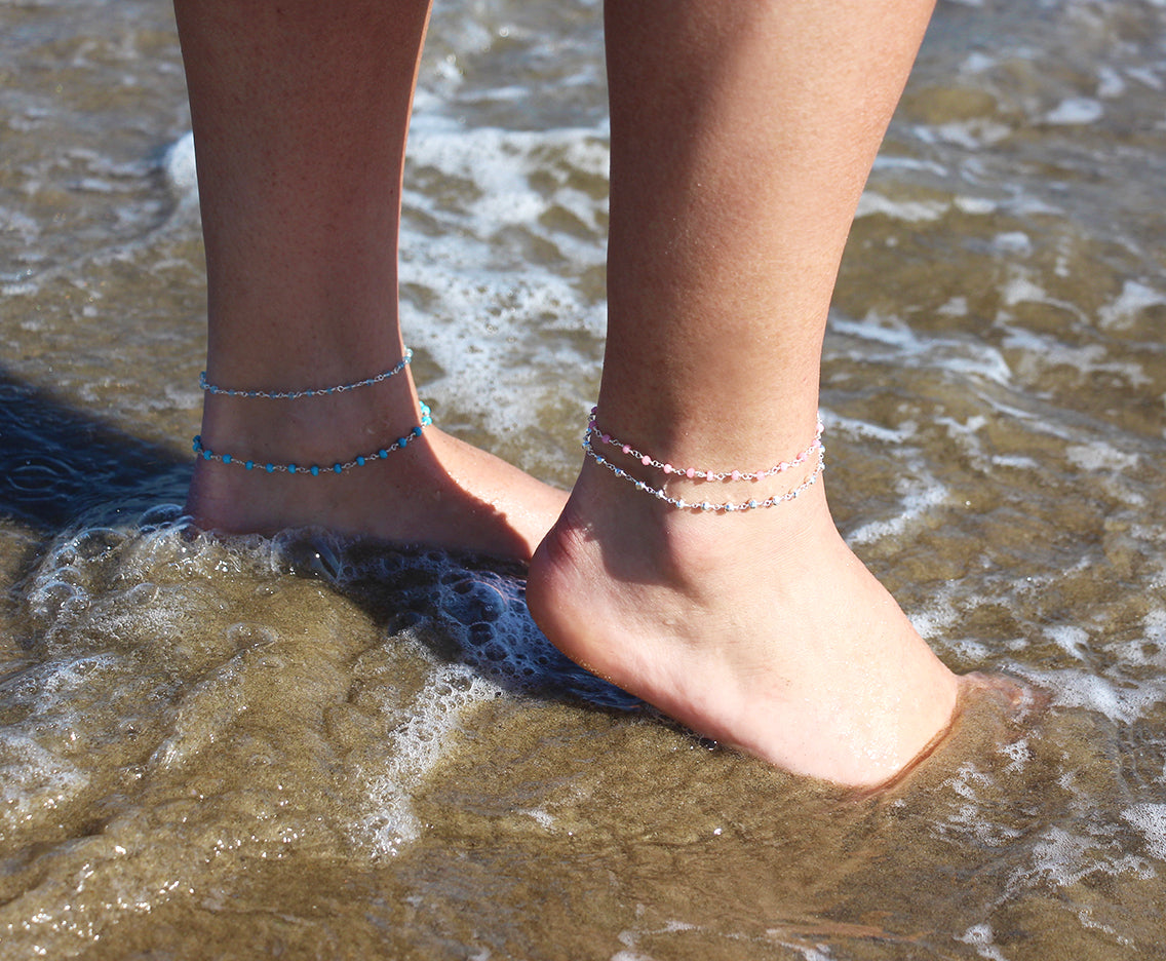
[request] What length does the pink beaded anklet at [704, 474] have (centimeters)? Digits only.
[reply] 7.9
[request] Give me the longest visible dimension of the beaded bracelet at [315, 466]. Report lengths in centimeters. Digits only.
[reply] 9.4
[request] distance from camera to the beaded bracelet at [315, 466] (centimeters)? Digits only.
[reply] 72.1
